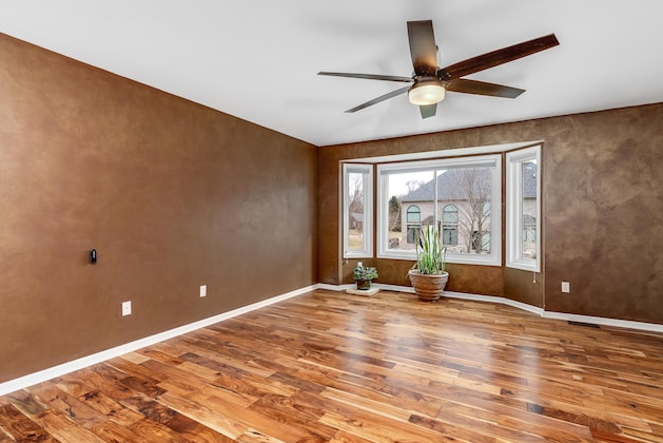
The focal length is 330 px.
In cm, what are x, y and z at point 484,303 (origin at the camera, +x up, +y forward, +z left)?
(-114, 461, -212)

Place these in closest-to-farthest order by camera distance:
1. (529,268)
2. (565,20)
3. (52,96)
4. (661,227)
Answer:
(565,20) < (52,96) < (661,227) < (529,268)

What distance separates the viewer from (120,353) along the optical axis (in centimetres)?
283

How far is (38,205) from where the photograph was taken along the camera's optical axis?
2383 millimetres

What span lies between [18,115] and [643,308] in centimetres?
588

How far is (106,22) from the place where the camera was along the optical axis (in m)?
2.11

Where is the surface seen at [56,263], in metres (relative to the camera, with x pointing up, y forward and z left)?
(-0.31, 2.47, 2.06)

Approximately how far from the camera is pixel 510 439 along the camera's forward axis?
1.75 m

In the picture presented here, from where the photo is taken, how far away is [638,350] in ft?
9.67

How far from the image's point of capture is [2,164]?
2220 millimetres

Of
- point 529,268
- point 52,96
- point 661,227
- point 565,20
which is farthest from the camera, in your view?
point 529,268

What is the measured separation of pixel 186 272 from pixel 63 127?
64.6 inches

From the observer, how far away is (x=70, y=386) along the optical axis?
230 cm

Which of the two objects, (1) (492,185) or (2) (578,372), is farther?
(1) (492,185)

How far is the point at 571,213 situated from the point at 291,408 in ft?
12.2

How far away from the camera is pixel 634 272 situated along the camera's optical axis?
3.59 metres

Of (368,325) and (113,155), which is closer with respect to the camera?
(113,155)

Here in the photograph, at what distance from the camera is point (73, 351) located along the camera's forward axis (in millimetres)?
2559

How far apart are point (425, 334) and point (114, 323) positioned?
286 cm

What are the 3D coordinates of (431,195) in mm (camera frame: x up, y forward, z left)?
(410, 5287, -1593)

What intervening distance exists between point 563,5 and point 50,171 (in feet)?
11.7

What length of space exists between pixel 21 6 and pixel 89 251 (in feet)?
5.47
